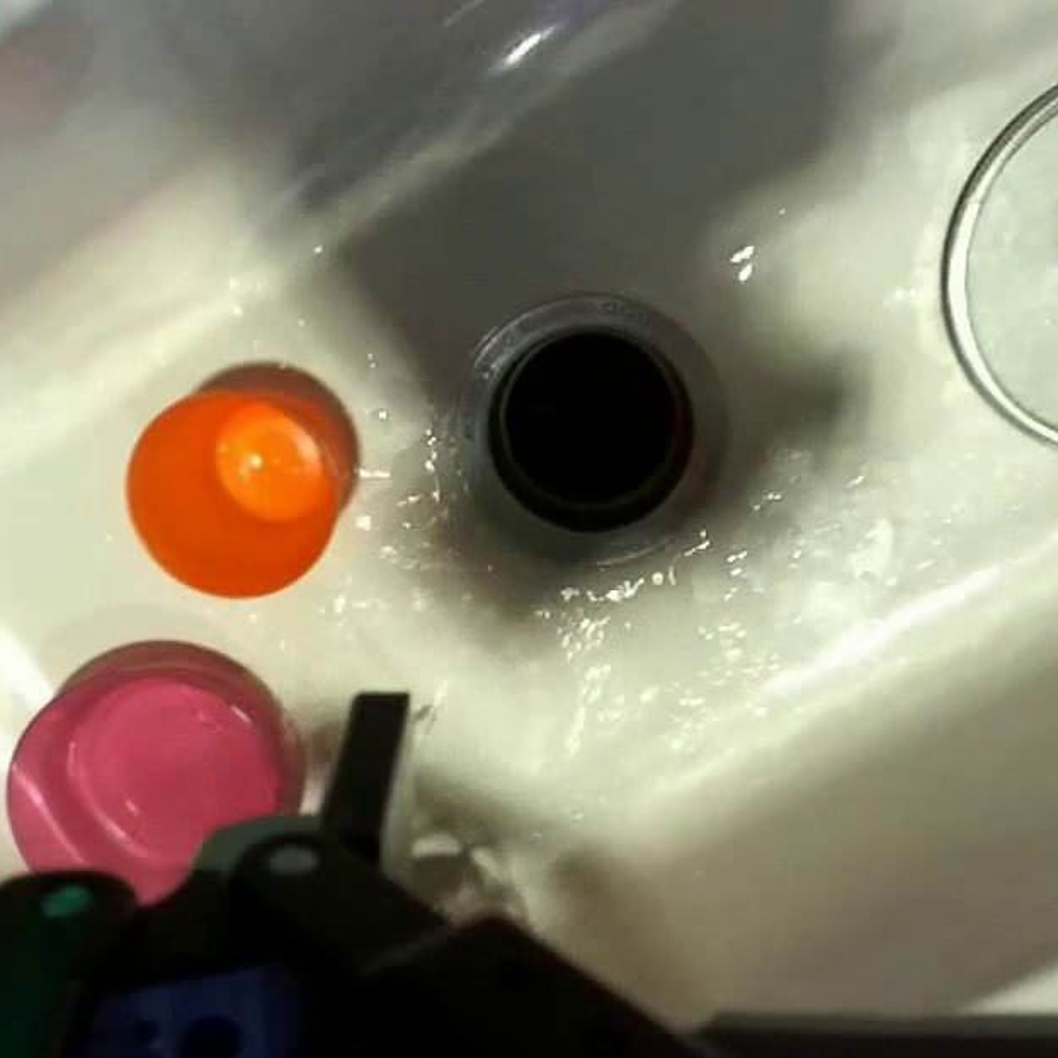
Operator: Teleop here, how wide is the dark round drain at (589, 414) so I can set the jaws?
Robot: Approximately 8.6 centimeters
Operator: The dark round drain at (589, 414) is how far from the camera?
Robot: Approximately 52.6 centimeters
